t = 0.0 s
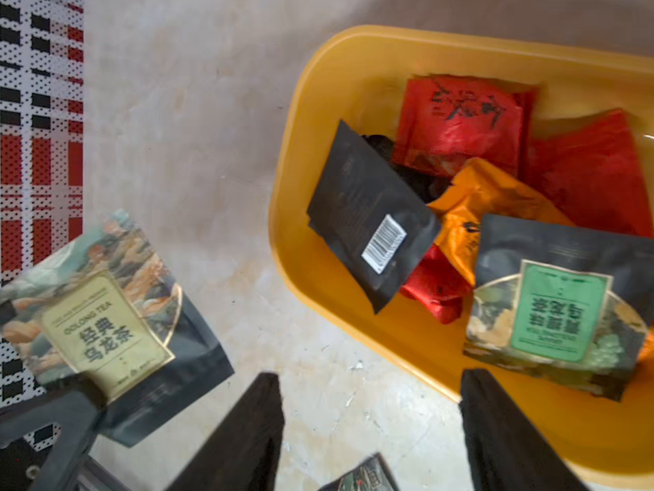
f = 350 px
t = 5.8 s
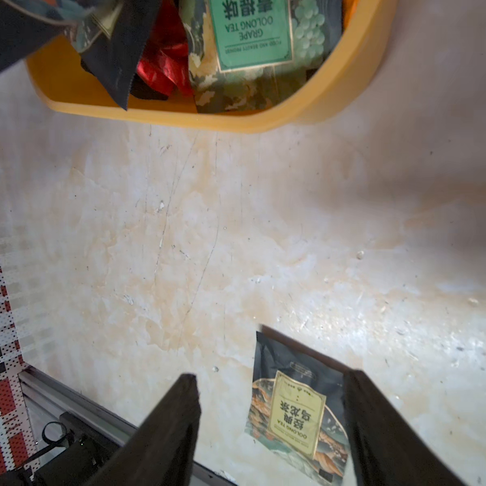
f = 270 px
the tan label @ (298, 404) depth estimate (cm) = 19.4
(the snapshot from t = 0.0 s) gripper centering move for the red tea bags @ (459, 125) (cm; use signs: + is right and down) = [5.4, -3.3]
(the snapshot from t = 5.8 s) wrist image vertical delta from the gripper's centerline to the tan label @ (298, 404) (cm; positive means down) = 9.6
